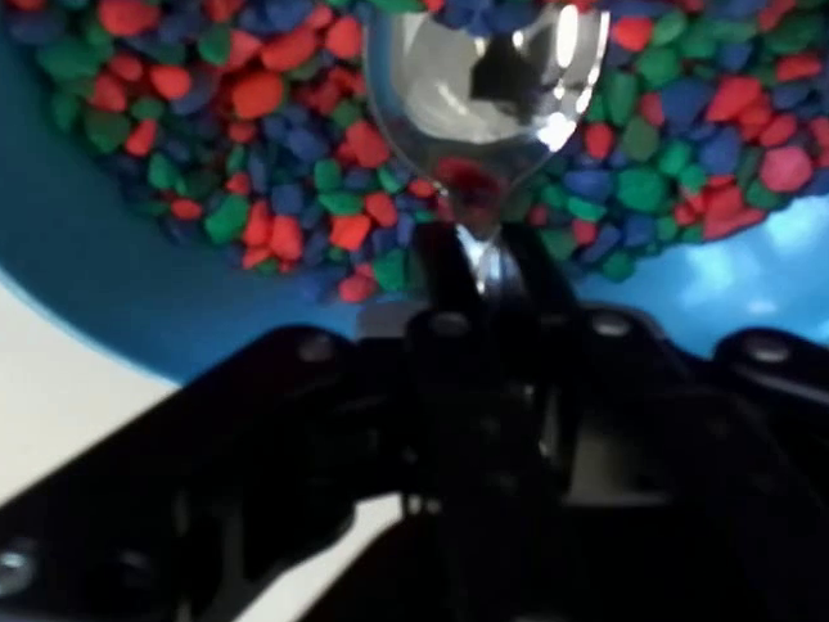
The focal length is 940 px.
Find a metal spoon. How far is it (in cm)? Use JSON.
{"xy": [480, 99], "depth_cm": 15.8}
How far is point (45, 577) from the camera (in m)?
0.083
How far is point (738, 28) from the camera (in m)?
0.147
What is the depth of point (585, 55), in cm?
15.2
